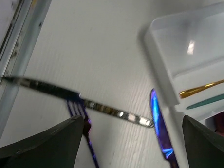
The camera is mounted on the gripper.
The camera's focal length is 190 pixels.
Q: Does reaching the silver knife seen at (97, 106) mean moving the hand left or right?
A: left
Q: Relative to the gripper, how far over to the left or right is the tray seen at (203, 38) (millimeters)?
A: 123mm to the right
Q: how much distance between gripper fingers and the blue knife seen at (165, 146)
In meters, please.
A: 0.18m
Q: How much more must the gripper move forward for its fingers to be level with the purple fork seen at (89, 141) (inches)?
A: 2in
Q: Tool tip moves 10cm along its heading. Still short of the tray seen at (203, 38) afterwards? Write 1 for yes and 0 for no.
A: 1
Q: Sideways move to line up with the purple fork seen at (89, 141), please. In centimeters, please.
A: 7cm to the left
